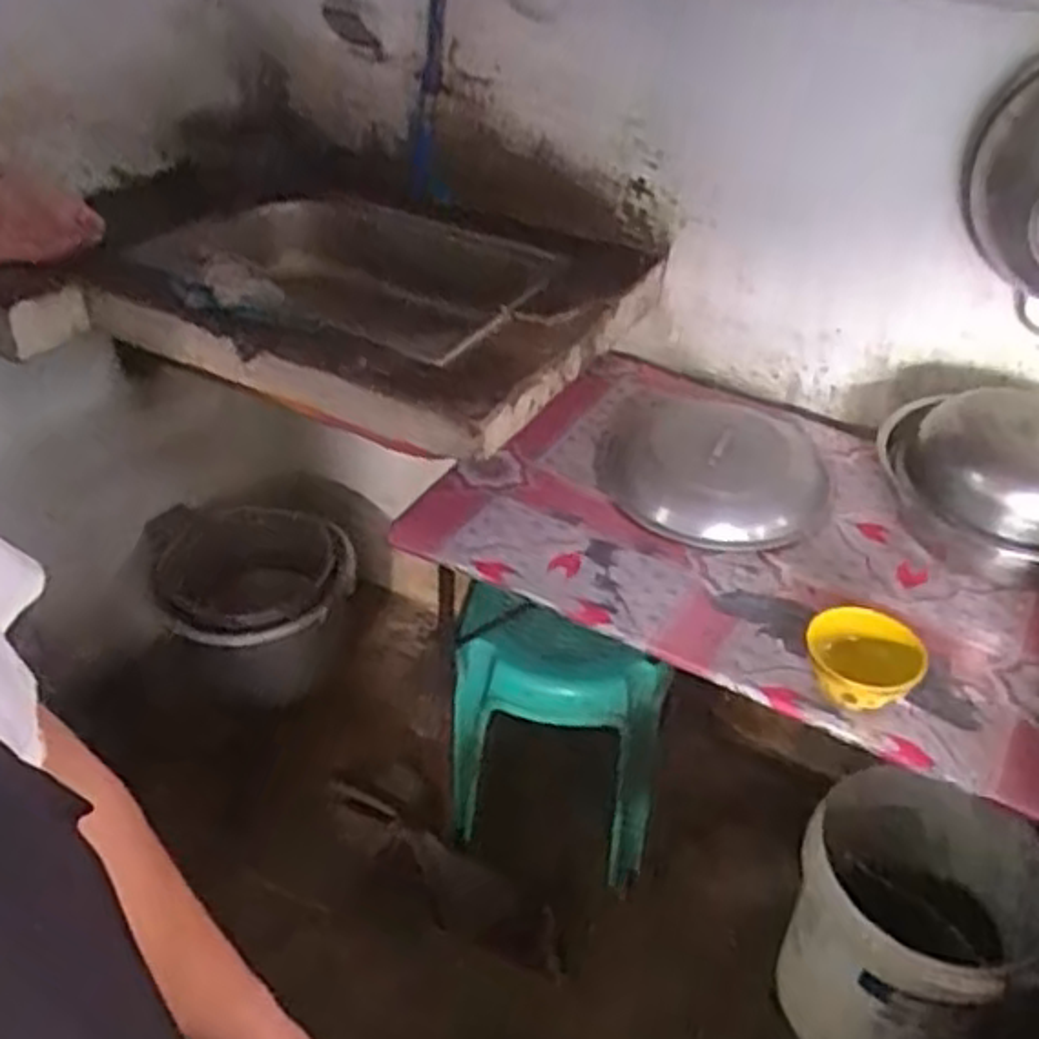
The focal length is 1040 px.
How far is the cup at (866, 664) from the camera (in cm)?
104.4
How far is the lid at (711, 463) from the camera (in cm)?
131.5
